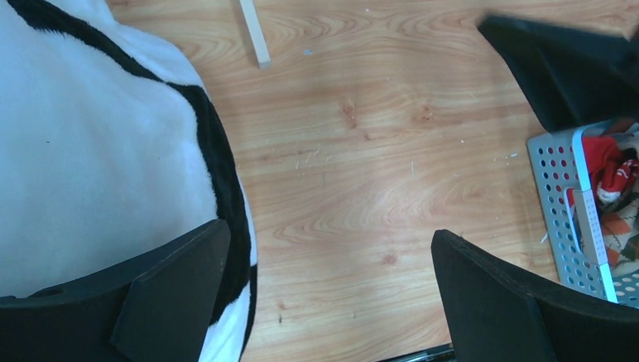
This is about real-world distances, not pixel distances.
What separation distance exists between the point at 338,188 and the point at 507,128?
0.724ft

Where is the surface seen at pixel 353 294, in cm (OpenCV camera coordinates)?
(3.9, 12.8, 40.1)

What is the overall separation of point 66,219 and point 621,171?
479mm

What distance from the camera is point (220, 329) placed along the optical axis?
246mm

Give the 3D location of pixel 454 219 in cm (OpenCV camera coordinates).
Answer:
(15.9, 4.5, 41.7)

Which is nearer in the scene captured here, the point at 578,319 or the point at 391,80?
the point at 578,319

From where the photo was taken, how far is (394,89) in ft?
1.318

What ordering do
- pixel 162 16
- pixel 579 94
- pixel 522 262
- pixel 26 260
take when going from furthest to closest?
1. pixel 522 262
2. pixel 162 16
3. pixel 579 94
4. pixel 26 260

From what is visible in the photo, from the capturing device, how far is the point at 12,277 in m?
0.077

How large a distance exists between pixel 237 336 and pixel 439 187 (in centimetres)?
26.8

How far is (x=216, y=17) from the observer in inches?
14.62

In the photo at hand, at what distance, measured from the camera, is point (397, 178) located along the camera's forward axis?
0.405 metres

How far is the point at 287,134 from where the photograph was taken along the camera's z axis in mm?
386

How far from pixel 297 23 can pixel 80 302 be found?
37.2 centimetres

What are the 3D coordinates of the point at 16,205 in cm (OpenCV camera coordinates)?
(-6.6, 0.5, 7.9)

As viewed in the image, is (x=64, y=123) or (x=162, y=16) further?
(x=162, y=16)

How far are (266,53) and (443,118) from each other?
211 millimetres

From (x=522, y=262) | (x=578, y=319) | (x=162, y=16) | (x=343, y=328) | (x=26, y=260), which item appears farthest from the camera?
(x=522, y=262)

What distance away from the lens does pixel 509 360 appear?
0.267ft

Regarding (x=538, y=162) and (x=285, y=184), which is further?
(x=538, y=162)

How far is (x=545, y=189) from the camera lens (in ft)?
1.355

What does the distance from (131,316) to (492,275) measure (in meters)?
0.088

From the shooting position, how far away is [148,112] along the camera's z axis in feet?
0.502
